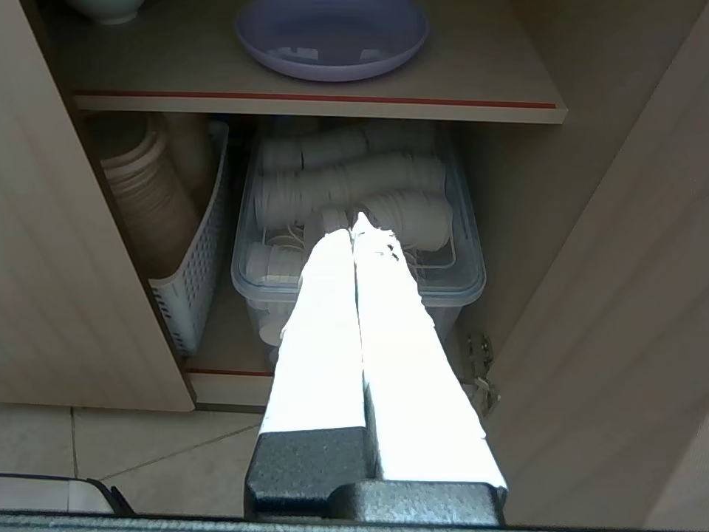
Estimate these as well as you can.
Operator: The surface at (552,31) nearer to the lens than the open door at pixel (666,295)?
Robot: No.
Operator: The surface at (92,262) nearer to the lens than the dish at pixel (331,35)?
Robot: Yes.
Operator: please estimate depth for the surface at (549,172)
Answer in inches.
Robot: The surface at (549,172) sits about 18.8 in away.
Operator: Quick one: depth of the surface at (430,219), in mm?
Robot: About 666 mm.
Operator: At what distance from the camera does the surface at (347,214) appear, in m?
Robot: The depth is 0.636 m.
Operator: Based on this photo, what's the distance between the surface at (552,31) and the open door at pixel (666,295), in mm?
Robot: Around 291 mm, point to point.
